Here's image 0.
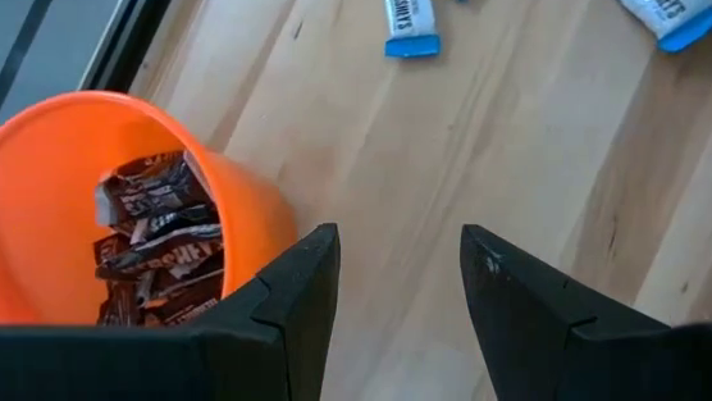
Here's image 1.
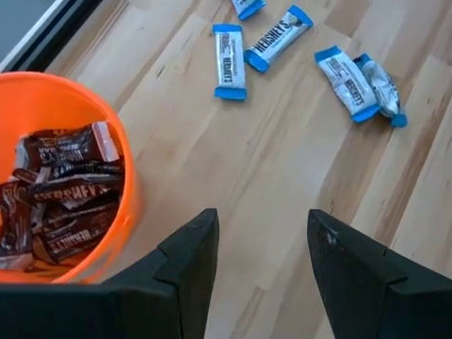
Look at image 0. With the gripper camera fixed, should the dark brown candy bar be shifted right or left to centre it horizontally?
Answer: right
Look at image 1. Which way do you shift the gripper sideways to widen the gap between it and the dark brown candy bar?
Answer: right
